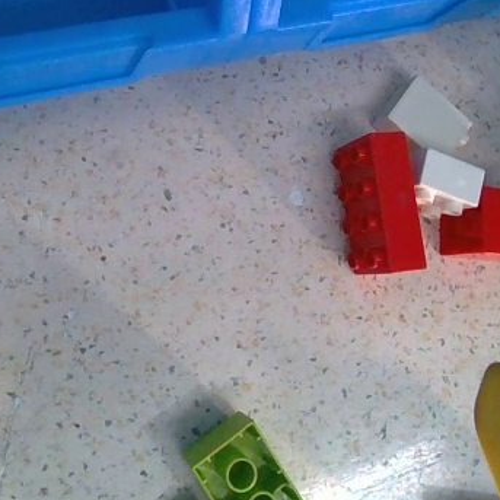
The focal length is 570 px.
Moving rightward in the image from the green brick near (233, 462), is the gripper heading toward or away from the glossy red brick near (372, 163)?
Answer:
toward
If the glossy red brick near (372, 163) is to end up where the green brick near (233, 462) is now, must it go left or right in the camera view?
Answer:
left
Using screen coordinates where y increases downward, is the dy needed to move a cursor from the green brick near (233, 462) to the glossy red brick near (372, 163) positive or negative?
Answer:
negative
